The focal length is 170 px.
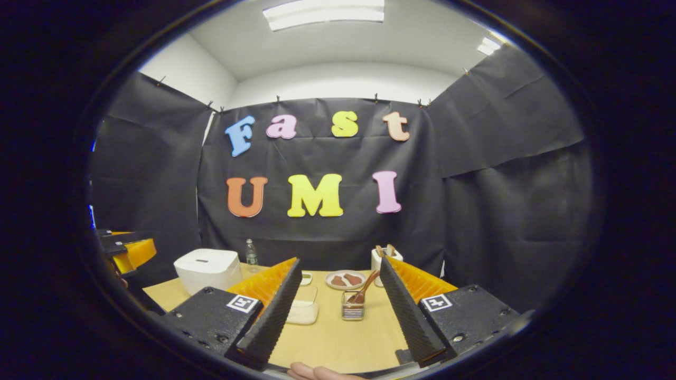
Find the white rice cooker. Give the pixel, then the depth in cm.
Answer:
(207,269), 37.3 cm

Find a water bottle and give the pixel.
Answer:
(251, 253)

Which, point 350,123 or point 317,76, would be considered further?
point 317,76

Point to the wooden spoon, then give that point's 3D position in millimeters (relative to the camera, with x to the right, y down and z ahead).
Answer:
[364, 287], at (83, 358, 476)

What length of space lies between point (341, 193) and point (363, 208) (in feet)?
0.562

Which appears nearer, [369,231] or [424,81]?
[369,231]

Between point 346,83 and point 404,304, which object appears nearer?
point 404,304

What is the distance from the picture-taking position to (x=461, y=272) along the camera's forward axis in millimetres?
758

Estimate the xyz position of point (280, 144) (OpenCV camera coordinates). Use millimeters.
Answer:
(-426, -394, 1104)

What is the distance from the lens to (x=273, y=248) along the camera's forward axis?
980 mm

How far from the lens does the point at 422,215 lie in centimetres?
103.5

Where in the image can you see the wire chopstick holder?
(352, 307)

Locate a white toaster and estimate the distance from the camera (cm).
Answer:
(376, 260), 67.6 cm

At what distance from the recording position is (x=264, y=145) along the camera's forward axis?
1.088 metres

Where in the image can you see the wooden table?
(338,338)

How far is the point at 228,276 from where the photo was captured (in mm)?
421

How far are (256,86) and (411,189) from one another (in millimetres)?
1964

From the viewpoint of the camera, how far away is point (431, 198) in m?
1.048

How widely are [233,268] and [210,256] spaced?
0.133m

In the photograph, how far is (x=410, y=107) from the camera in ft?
4.007

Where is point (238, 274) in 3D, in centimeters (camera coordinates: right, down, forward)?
(-41.4, 37.9, 52.2)

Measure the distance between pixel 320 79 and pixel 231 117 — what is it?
101.7cm

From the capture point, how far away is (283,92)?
4.330 ft
